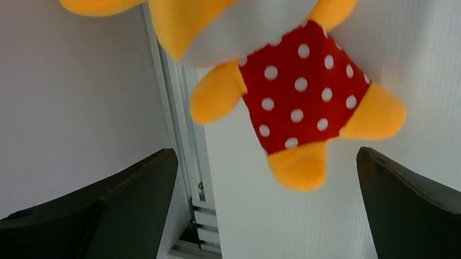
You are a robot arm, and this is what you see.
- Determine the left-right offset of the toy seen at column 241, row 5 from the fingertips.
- Left 1.2 cm
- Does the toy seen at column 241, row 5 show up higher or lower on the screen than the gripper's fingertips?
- Higher
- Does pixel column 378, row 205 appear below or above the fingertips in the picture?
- Below
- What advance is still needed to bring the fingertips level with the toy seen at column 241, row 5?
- 6.1 cm
